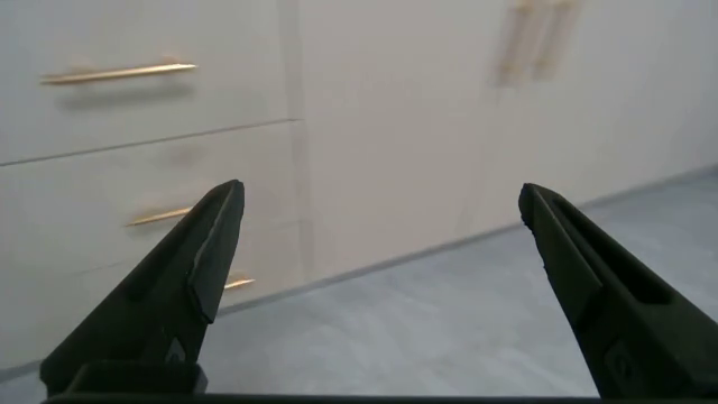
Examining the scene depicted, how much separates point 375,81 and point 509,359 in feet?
2.407

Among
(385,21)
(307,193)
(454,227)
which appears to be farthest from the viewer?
(454,227)

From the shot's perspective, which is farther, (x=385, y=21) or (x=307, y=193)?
(x=307, y=193)

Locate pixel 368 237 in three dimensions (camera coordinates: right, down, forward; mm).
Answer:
(27, 85, 862)

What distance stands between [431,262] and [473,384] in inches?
12.90

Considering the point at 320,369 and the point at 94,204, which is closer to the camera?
the point at 94,204

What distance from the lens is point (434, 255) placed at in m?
1.056

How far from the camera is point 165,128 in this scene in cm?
49.4

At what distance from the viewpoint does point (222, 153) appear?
552 mm

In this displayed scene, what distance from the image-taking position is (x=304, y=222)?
73.5 centimetres

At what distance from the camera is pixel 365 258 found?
92.3 cm

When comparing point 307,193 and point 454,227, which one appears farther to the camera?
point 454,227

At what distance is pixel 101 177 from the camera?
505 mm

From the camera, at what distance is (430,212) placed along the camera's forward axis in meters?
0.890

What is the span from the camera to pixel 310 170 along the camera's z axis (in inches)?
25.31

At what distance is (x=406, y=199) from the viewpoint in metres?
0.814

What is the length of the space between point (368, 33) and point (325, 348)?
691mm

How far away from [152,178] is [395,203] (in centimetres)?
47.7

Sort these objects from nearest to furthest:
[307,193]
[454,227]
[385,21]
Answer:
[385,21] → [307,193] → [454,227]

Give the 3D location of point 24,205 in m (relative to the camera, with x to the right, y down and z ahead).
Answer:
(-0.450, 0.007, 0.490)

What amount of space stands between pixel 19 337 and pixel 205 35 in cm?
66.6

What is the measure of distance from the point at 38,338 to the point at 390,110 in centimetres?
78.0

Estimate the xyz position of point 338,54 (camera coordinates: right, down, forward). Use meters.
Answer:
(-0.027, -0.207, 0.514)
